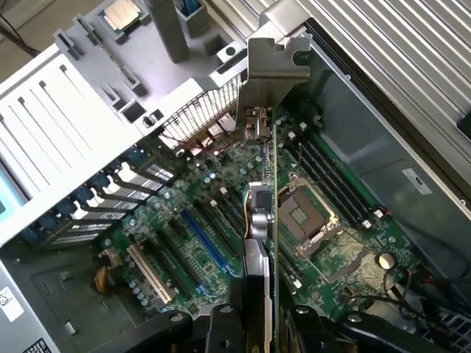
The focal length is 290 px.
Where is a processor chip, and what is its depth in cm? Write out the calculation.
Pixel: (299, 215)
Edge pixels: (286, 198), (313, 233)
Span in pixels = sqrt((313 - 286)^2 + (233 - 198)^2) = 44 px
Physical span: about 5.7 cm
Distance = focal length * physical span / span in pixels = 290 * 5.7 / 44 = 37.6 cm
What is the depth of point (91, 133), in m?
0.430
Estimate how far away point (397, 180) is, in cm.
30.4
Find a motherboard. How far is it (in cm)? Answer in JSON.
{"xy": [344, 250], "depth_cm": 37.1}
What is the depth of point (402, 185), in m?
0.301
